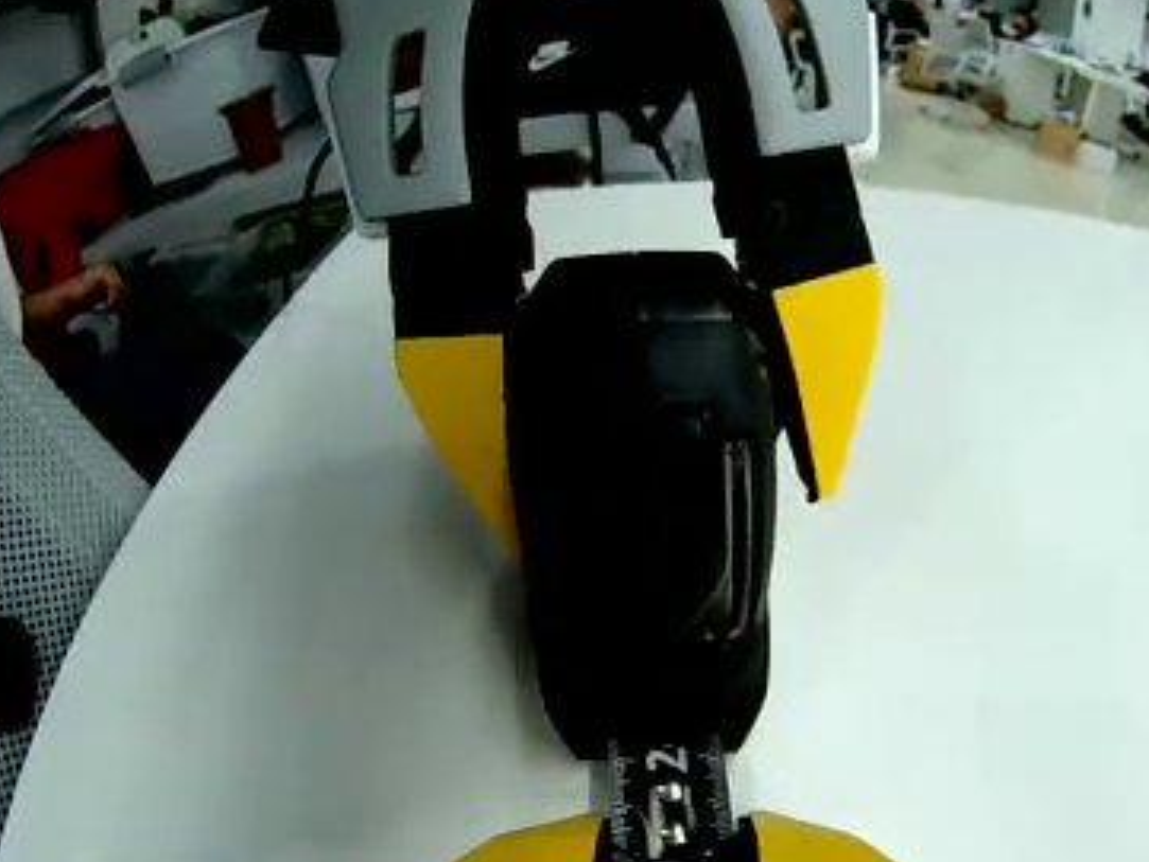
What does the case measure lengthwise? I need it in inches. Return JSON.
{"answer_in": 3.6}
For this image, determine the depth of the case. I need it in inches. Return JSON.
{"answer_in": 4.0}
